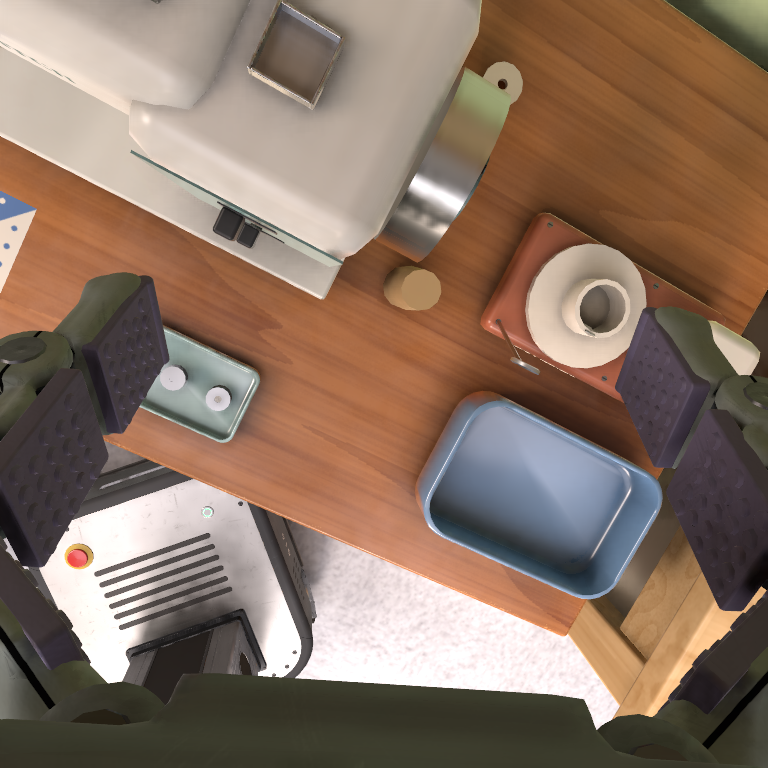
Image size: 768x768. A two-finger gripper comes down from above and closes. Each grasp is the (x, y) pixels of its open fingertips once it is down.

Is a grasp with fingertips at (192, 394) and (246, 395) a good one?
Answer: Yes

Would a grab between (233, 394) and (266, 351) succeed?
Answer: No

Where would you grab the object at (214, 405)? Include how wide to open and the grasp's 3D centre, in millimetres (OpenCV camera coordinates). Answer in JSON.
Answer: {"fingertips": [[191, 399], [247, 393]], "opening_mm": 47, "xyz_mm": [-141, 11, 521]}

